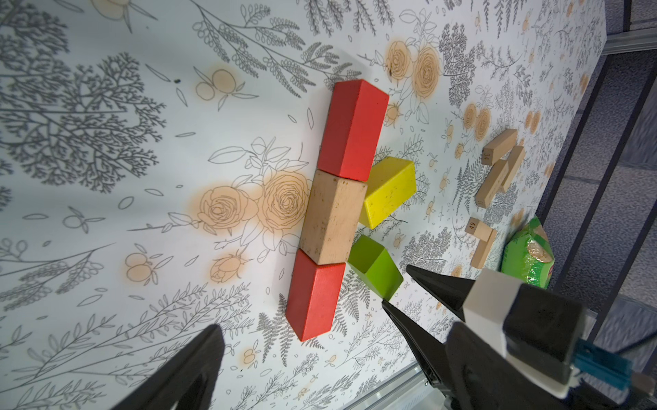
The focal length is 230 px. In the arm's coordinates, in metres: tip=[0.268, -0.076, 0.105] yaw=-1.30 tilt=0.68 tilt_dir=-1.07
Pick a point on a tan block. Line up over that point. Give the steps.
Tan block: at (336, 194)
Going straight down, the gripper lands at: (254, 247)
Offset right in the picture ≈ 0.048 m
Offset up in the picture ≈ 0.034 m
Picture right, in the arm's axes = (cos(yaw), sin(yaw)) = (cos(-1.30), sin(-1.30)) = (0.267, -0.964)
Picture up, in the arm's axes = (-sin(yaw), cos(yaw)) = (0.964, 0.267)
Move = offset right * picture right + offset up * picture up = 0.048 * (0.267, -0.964) + 0.034 * (0.964, 0.267) = (0.046, -0.037) m
New position = tip + move = (0.268, -0.076) + (0.046, -0.037) = (0.314, -0.113) m
Length of the move = sqrt(0.046^2 + (-0.037)^2) = 0.059 m
Lined up already (within 0.02 m)? 0.059 >= 0.02, so no
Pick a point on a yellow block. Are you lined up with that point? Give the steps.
Yellow block: at (391, 182)
Going straight down, the gripper lands at: (254, 247)
Offset right in the picture ≈ 0.102 m
Offset up in the picture ≈ 0.034 m
Picture right, in the arm's axes = (cos(yaw), sin(yaw)) = (cos(-1.30), sin(-1.30)) = (0.267, -0.964)
Picture up, in the arm's axes = (-sin(yaw), cos(yaw)) = (0.964, 0.267)
Move = offset right * picture right + offset up * picture up = 0.102 * (0.267, -0.964) + 0.034 * (0.964, 0.267) = (0.060, -0.089) m
New position = tip + move = (0.268, -0.076) + (0.060, -0.089) = (0.328, -0.165) m
Length of the move = sqrt(0.060^2 + (-0.089)^2) = 0.107 m
Lined up (within 0.02 m)? 0.107 >= 0.02, so no
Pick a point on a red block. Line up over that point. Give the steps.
Red block: at (359, 103)
Going straight down, the gripper lands at: (254, 247)
Offset right in the picture ≈ 0.065 m
Offset up in the picture ≈ 0.088 m
Picture right, in the arm's axes = (cos(yaw), sin(yaw)) = (cos(-1.30), sin(-1.30)) = (0.267, -0.964)
Picture up, in the arm's axes = (-sin(yaw), cos(yaw)) = (0.964, 0.267)
Move = offset right * picture right + offset up * picture up = 0.065 * (0.267, -0.964) + 0.088 * (0.964, 0.267) = (0.102, -0.039) m
New position = tip + move = (0.268, -0.076) + (0.102, -0.039) = (0.370, -0.115) m
Length of the move = sqrt(0.102^2 + (-0.039)^2) = 0.109 m
Lined up already (within 0.02 m)? 0.109 >= 0.02, so no
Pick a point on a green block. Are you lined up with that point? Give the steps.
Green block: at (370, 261)
Going straight down, the gripper lands at: (254, 247)
Offset right in the picture ≈ 0.092 m
Offset up in the picture ≈ -0.033 m
Picture right, in the arm's axes = (cos(yaw), sin(yaw)) = (cos(-1.30), sin(-1.30)) = (0.267, -0.964)
Picture up, in the arm's axes = (-sin(yaw), cos(yaw)) = (0.964, 0.267)
Move = offset right * picture right + offset up * picture up = 0.092 * (0.267, -0.964) + (-0.033) * (0.964, 0.267) = (-0.007, -0.097) m
New position = tip + move = (0.268, -0.076) + (-0.007, -0.097) = (0.261, -0.173) m
Length of the move = sqrt((-0.007)^2 + (-0.097)^2) = 0.097 m
Lined up (within 0.02 m)? 0.097 >= 0.02, so no
